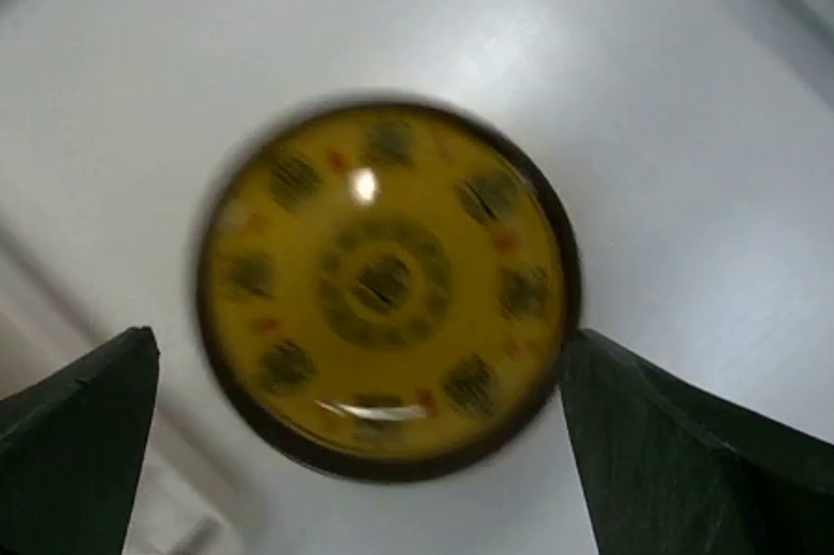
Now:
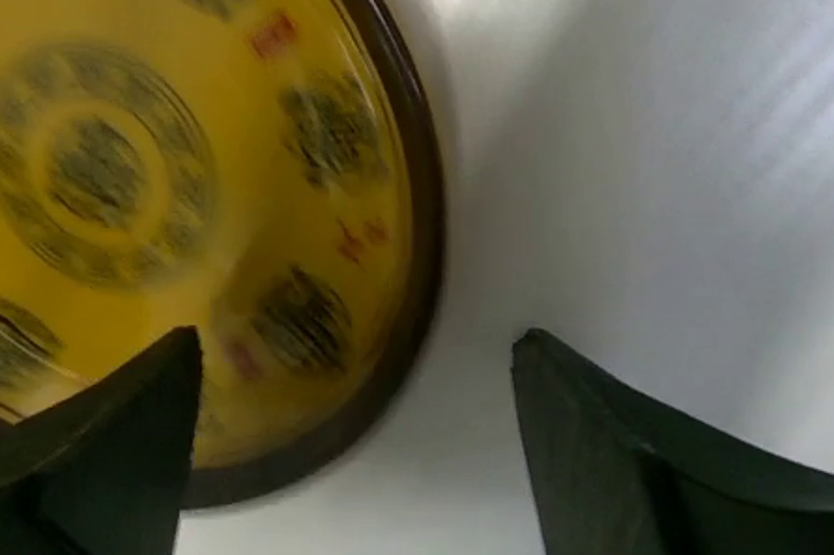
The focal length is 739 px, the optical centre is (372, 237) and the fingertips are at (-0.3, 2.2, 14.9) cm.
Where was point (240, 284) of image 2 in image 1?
[441, 360]
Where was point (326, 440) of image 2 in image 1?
[469, 455]
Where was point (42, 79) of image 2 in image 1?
[373, 230]
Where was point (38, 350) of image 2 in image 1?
[298, 374]
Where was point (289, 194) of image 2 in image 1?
[487, 318]
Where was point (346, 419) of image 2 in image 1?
[483, 444]
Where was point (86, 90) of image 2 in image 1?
[396, 242]
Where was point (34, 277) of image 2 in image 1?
[315, 331]
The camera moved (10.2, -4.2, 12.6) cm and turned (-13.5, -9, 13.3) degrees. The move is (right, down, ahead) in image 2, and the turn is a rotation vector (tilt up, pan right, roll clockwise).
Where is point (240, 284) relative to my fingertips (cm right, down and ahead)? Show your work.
Match in image 1: (441, 360)
Lens distortion: small
With the camera's turn undone = (441, 360) rotated by (13.5, 9, -13.3) degrees = (566, 154)
Shift in x = 566 - 240 = 326 px
Pixels from centre = 566 - 372 = 194 px
Depth = (focal length · move right - pixels from centre · move ahead) / shift = (739 · 10.2 - 194 · 12.6) / 326 = (7537.8 - 2444.4) / 326 = 5093.4 / 326 = 15.6 cm
Right of the camera = (x - centre x) · depth / focal length = (240 - 372) · 15.6 / 739 = -2.8 cm
Down from the camera = (y - centre y) · depth / focal length = (284 - 237) · 15.6 / 739 = 1.0 cm
Offset = (right, down, depth) - fingertips = (-2.8, 1.0, 15.6) - (-0.3, 2.2, 14.9) = (-2.5, -1.2, 0.7) cm
Would closing now pinch that exact spot? maybe
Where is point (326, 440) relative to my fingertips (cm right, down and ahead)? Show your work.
Match in image 1: (469, 455)
Lens distortion: small
With the camera's turn undone = (469, 455) rotated by (13.5, 9, -13.3) degrees = (612, 239)
Shift in x = 612 - 326 = 286 px
Pixels from centre = 612 - 372 = 240 px
Depth = (focal length · move right - pixels from centre · move ahead) / shift = (739 · 10.2 - 240 · 12.6) / 286 = (7537.8 - 3024) / 286 = 4513.8 / 286 = 15.8 cm
Right of the camera = (x - centre x) · depth / focal length = (326 - 372) · 15.8 / 739 = -1.0 cm
Down from the camera = (y - centre y) · depth / focal length = (440 - 237) · 15.8 / 739 = 4.3 cm
Offset = (right, down, depth) - fingertips = (-1.0, 4.3, 15.8) - (-0.3, 2.2, 14.9) = (-0.7, 2.1, 0.9) cm
Would closing now pinch that exact spot? no
